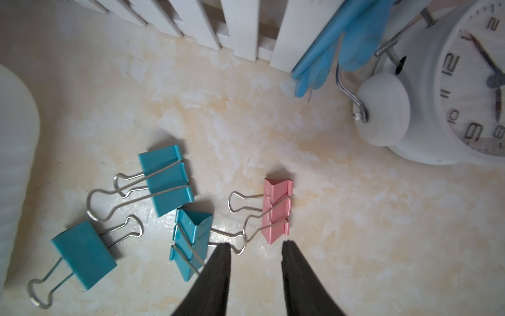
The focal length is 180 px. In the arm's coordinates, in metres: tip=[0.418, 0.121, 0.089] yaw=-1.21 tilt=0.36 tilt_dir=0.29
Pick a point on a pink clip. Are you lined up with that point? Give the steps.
Pink clip: pixel (276, 210)
Going straight down, the gripper lands at: (252, 203)
Offset right in the picture ≈ 0.021 m
Offset up in the picture ≈ 0.001 m
Picture right, in the arm's axes = (cos(yaw), sin(yaw)) = (cos(-1.21), sin(-1.21)) = (0.353, -0.936)
Picture up, in the arm's axes = (-sin(yaw), cos(yaw)) = (0.936, 0.353)
Move = offset right × picture right + offset up × picture up = 0.021 × (0.353, -0.936) + 0.001 × (0.936, 0.353) = (0.008, -0.019) m
Target = tip + move = (0.418, 0.121) + (0.008, -0.019) = (0.426, 0.102) m
Distance to move = √(0.008² + (-0.019)²) = 0.021 m
Lined up (within 0.02 m)? 0.021 ≥ 0.02, so no
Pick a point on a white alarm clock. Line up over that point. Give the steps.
White alarm clock: pixel (450, 96)
Going straight down, the gripper lands at: (252, 203)
Offset right in the picture ≈ 0.126 m
Offset up in the picture ≈ 0.085 m
Picture right, in the arm's axes = (cos(yaw), sin(yaw)) = (cos(-1.21), sin(-1.21)) = (0.353, -0.936)
Picture up, in the arm's axes = (-sin(yaw), cos(yaw)) = (0.936, 0.353)
Move = offset right × picture right + offset up × picture up = 0.126 × (0.353, -0.936) + 0.085 × (0.936, 0.353) = (0.124, -0.088) m
Target = tip + move = (0.418, 0.121) + (0.124, -0.088) = (0.542, 0.033) m
Distance to move = √(0.124² + (-0.088)²) = 0.152 m
Lined up already (within 0.02 m)? 0.152 ≥ 0.02, so no
